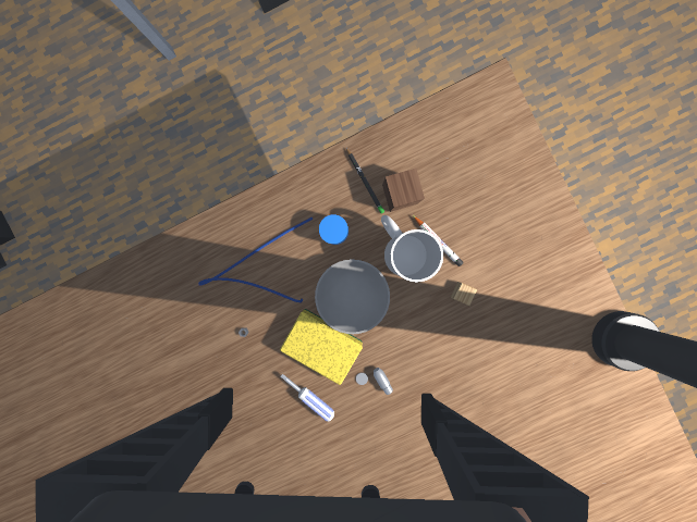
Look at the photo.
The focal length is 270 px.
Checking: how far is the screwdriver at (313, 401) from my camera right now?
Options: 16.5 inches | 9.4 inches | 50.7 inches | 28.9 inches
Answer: 16.5 inches
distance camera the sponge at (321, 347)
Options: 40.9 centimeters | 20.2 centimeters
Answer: 40.9 centimeters
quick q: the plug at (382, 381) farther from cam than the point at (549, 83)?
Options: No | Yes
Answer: No
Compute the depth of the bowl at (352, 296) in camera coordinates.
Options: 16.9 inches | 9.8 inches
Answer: 16.9 inches
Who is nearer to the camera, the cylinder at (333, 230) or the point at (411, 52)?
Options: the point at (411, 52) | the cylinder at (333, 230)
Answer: the cylinder at (333, 230)
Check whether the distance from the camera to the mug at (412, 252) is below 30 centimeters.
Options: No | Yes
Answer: No
